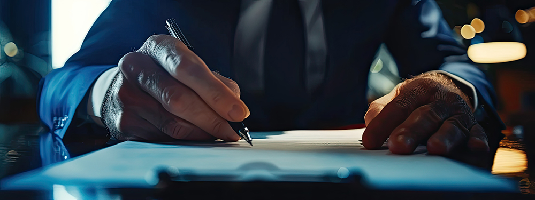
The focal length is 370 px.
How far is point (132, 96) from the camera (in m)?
0.288
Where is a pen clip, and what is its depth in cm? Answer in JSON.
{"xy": [177, 32], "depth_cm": 33.0}
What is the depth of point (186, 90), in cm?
27.0
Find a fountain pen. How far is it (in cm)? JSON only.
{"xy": [181, 38], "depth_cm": 33.0}
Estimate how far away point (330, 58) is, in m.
0.481
